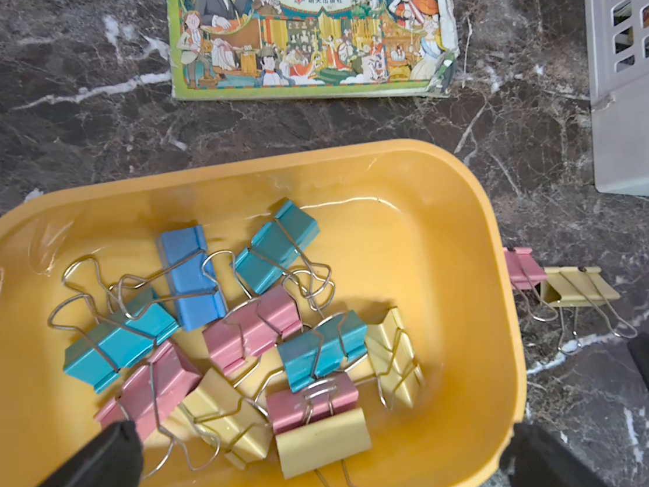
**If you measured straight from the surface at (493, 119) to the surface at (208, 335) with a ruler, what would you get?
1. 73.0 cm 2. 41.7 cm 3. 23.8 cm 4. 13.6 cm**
3

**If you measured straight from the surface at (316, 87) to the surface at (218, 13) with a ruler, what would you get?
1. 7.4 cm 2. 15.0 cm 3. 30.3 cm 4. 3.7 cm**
1

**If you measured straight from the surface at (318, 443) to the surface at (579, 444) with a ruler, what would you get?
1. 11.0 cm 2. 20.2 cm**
2

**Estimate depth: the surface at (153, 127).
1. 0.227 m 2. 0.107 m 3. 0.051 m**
1

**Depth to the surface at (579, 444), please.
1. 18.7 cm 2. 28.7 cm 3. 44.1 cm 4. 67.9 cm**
2

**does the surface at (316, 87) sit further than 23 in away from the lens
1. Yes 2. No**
2

